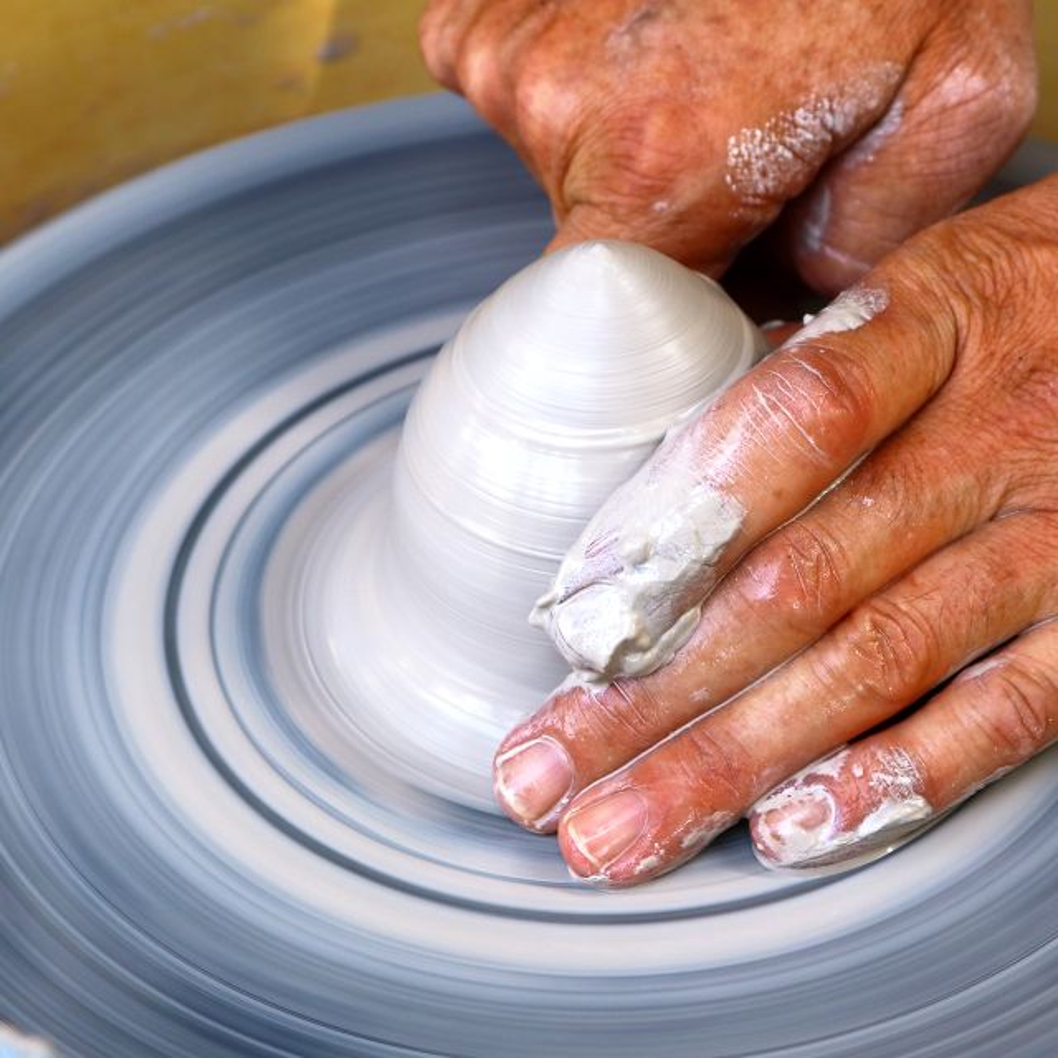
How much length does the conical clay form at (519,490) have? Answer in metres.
about 0.088 m
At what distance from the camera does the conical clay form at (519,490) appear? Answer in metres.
about 0.360 m
